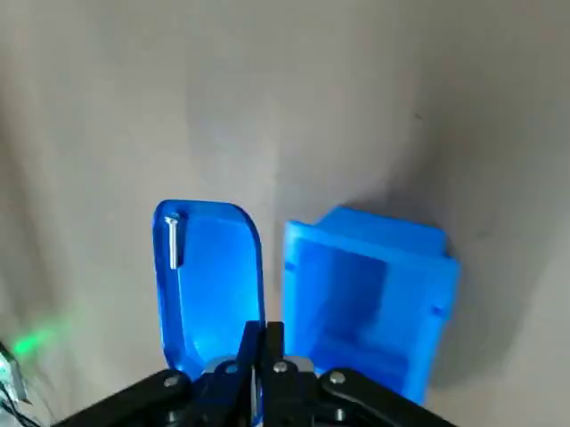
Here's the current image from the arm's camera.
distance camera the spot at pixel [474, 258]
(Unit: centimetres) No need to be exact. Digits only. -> 26
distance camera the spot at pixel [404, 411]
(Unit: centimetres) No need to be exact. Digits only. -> 9
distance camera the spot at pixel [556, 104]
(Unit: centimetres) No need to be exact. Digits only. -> 21
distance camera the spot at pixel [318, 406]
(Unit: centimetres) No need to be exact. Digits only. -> 10
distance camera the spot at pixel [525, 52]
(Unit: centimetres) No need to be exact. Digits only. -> 21
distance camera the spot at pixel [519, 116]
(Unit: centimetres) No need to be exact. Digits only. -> 22
